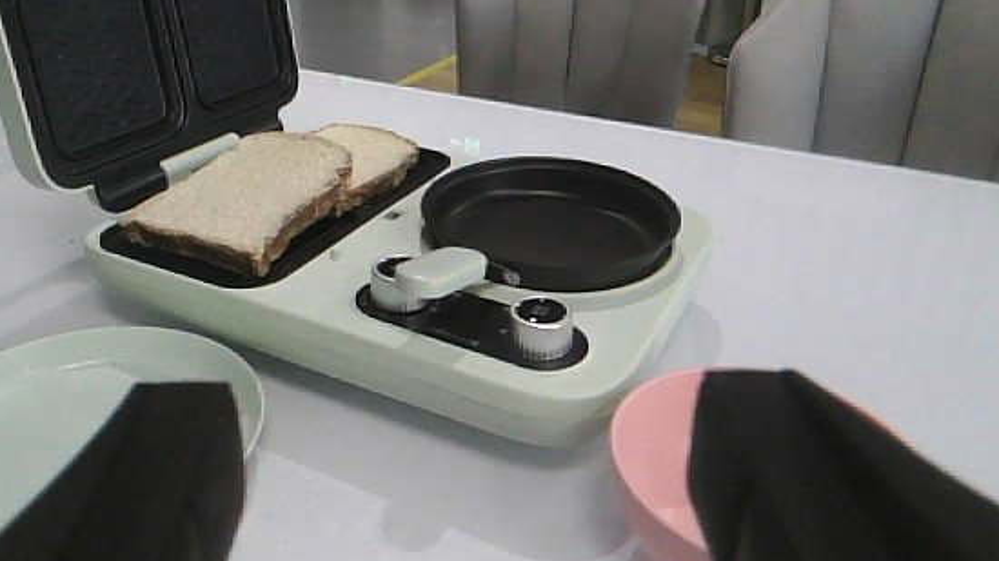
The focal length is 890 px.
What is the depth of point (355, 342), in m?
0.460
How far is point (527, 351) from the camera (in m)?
0.446
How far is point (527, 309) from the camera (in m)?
0.457
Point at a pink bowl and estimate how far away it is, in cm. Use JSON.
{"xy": [654, 416], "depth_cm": 42.9}
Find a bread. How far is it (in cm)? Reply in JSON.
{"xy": [235, 216], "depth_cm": 54.5}
